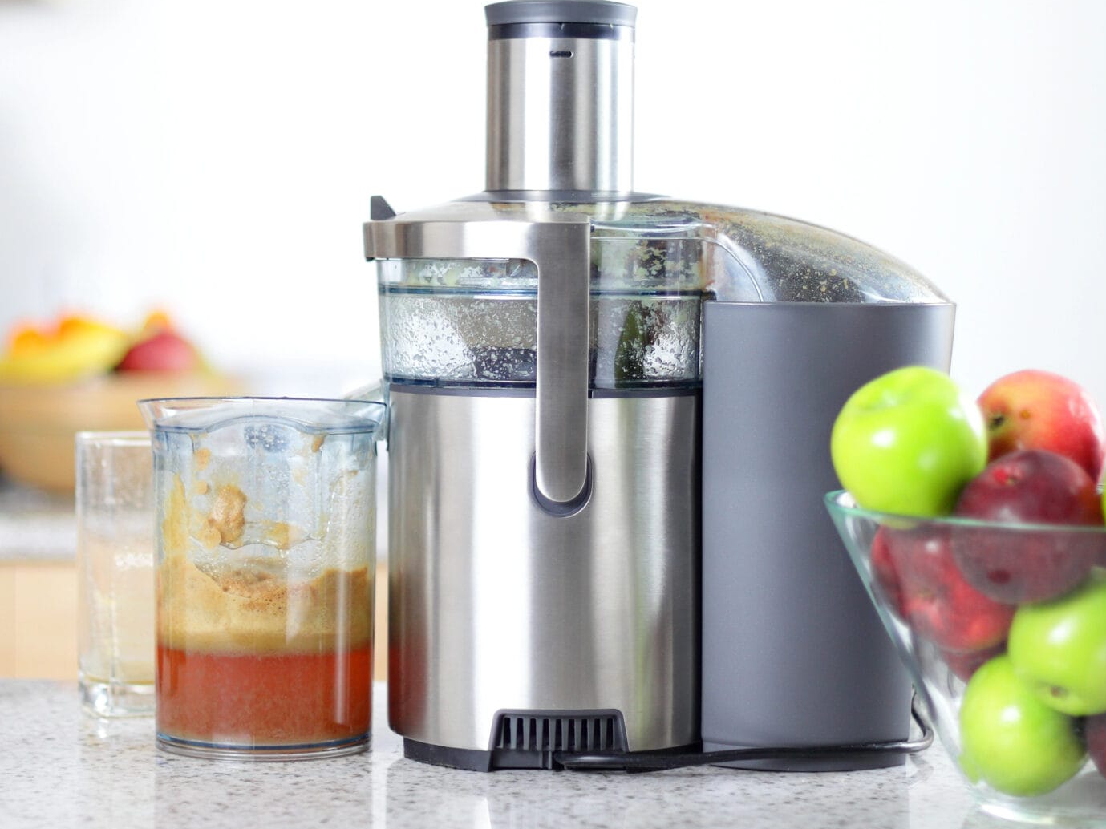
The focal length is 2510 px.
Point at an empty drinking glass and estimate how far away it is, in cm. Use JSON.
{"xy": [115, 570], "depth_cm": 142.9}
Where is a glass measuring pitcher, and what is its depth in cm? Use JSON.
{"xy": [264, 576], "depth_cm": 129.8}
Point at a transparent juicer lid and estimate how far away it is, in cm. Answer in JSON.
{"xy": [624, 290], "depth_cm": 131.9}
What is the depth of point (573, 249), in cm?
129.0
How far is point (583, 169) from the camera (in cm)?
138.2
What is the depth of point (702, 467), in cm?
133.8
